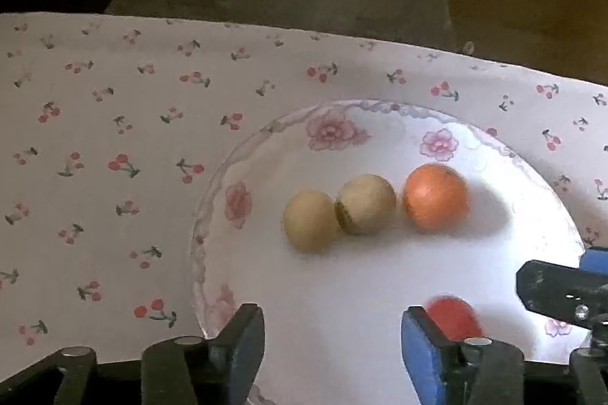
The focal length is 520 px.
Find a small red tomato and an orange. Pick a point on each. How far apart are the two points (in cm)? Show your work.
Small red tomato: at (450, 307), depth ≈ 23.2 cm
Orange: at (435, 195), depth ≈ 24.5 cm
Difference in the image plane ≈ 5.2 cm
Depth difference = 24.5 - 23.2 = 1.3 cm
Distance = √(difference in the image plane² + depth difference²) = √(5.2² + 1.3²) = 5.4 cm
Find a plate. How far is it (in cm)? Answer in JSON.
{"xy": [331, 385], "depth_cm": 20.7}
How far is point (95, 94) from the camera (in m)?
0.29
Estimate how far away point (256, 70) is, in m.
0.32
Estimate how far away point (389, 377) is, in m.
0.21
